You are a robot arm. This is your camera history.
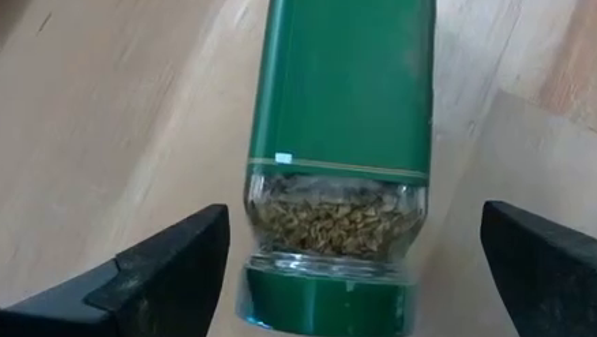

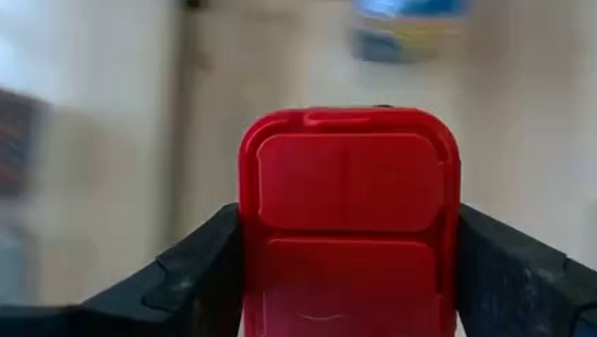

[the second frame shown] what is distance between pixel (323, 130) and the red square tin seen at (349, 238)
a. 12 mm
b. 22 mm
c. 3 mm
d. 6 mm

b. 22 mm

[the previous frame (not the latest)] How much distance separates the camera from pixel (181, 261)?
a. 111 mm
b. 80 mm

b. 80 mm

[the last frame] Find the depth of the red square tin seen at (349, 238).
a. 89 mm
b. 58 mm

a. 89 mm

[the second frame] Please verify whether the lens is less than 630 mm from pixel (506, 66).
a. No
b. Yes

b. Yes

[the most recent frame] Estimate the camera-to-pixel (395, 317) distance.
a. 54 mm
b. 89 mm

b. 89 mm

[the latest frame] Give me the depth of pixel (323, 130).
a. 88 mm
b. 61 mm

a. 88 mm

